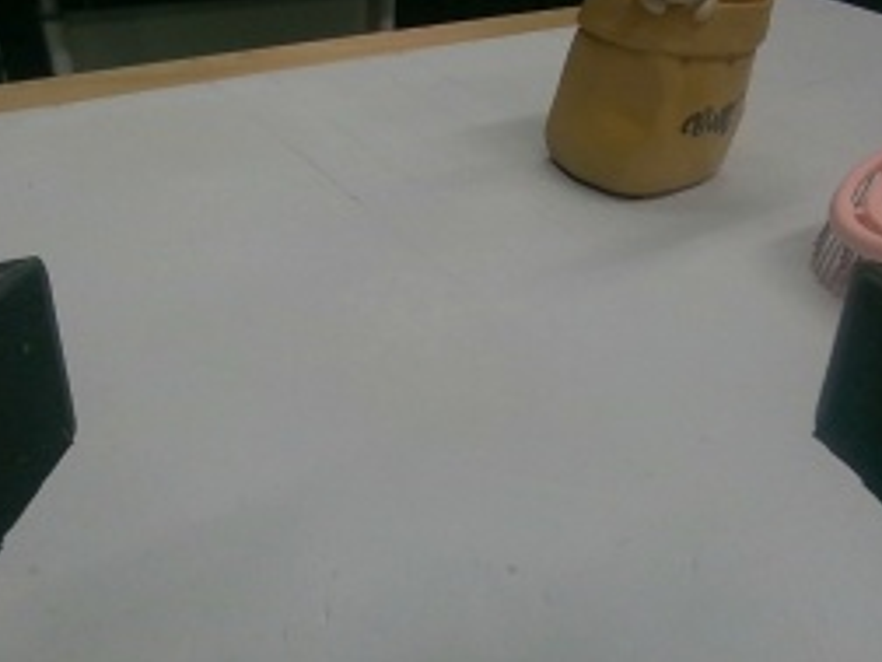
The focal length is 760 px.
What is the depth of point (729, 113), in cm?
31.3
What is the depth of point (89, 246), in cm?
26.9
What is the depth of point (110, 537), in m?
0.173
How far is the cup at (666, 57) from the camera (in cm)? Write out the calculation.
Actual size: about 7.1 cm
Endpoints: (580, 31), (748, 82)
Size in pixels = sqrt((748 - 580)^2 + (82 - 31)^2) = 176 px
Depth = focal length * actual size / size in pixels = 760 * 7.1 / 176 = 30.7 cm
